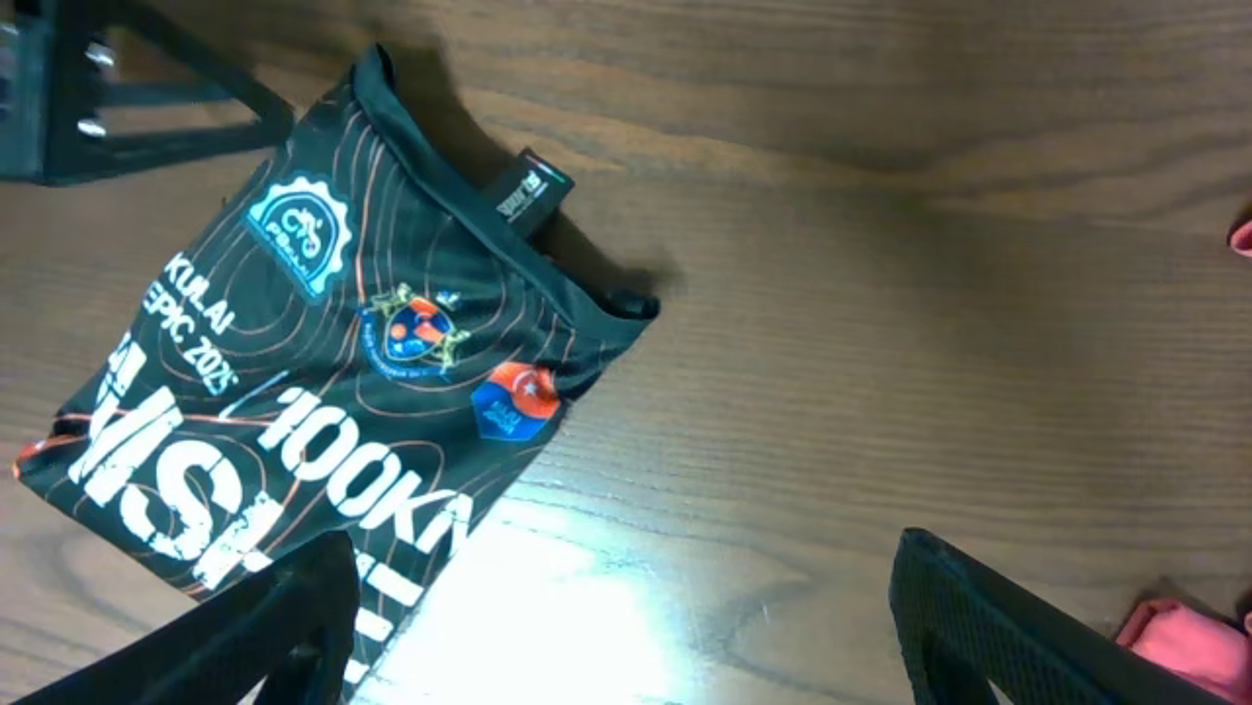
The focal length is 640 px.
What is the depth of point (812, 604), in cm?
29.2
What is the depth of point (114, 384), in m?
0.275
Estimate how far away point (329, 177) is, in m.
0.266
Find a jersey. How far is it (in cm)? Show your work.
Position in the image: (362, 351)
Endpoints: (171, 585), (484, 198)
Size in pixels = sqrt((484 - 171)^2 + (585 - 198)^2) = 498 px
Physical size ≈ 22.2 cm
Depth = focal length * physical size / size in pixels = 640 * 22.2 / 498 = 28.5 cm
